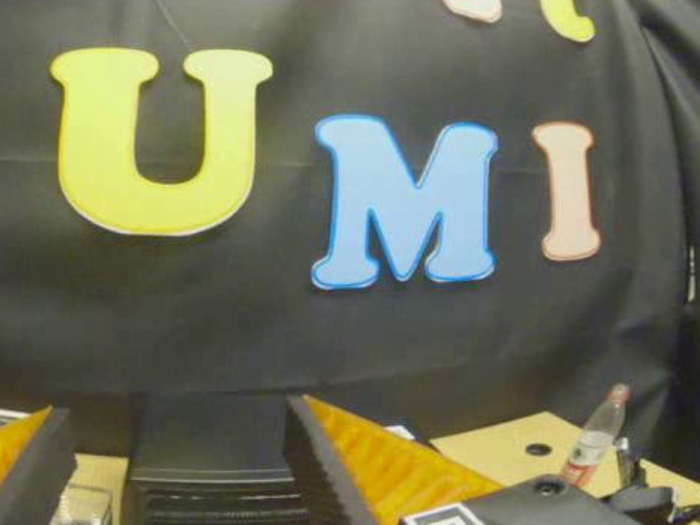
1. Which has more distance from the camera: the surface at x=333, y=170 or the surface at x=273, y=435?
The surface at x=333, y=170.
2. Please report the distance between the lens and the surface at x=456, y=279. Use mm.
893 millimeters.
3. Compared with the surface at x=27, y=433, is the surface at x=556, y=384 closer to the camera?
No.
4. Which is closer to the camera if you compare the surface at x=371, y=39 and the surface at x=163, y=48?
The surface at x=163, y=48.
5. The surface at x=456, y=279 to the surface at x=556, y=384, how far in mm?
442 millimeters.
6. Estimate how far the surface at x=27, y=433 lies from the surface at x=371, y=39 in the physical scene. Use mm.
884 millimeters.
